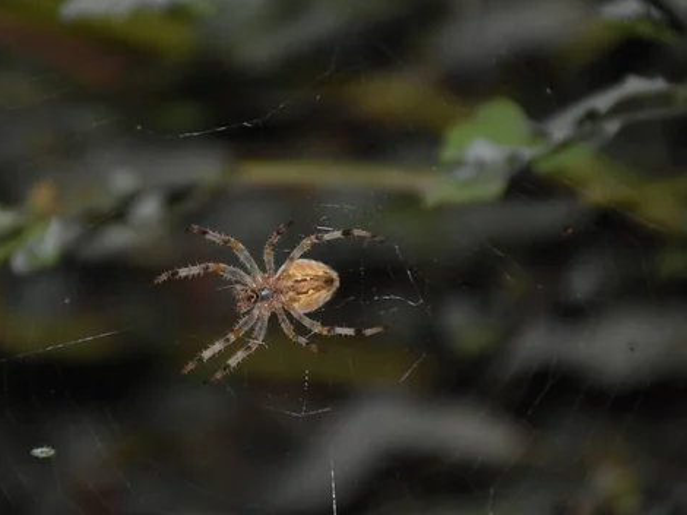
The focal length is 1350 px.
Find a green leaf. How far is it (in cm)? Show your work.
Pixel: (488, 129)
Edges: (443, 145), (526, 119)
Size in pixels = √((526 − 443)² + (145 − 119)²) = 87 px
True size ≈ 1.6 cm
Distance from the camera = focal length × true size ÷ size in pixels = 1350 × 1.6 ÷ 87 = 24.8 cm
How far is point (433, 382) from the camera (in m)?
0.297
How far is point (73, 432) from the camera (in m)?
0.309
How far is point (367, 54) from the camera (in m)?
0.314
